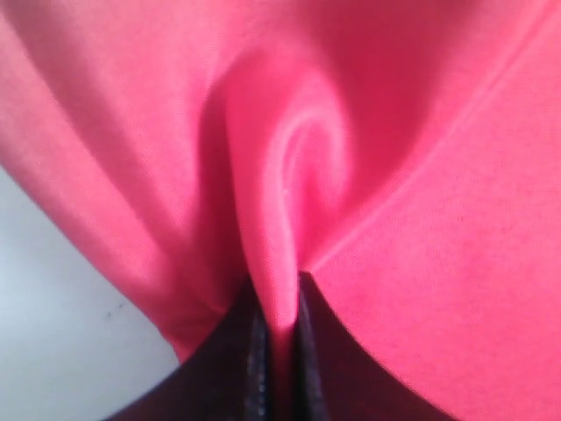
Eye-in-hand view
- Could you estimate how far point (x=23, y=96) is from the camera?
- It's about 108 mm away.
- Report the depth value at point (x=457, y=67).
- 122 mm.
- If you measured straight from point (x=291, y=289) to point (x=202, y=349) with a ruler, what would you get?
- approx 29 mm
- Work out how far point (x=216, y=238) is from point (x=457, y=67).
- 82 mm or so.
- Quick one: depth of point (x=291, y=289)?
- Approximately 102 mm.
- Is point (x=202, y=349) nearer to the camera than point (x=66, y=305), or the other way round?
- Point (x=202, y=349) is nearer.
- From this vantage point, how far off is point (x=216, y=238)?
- It's about 113 mm away.
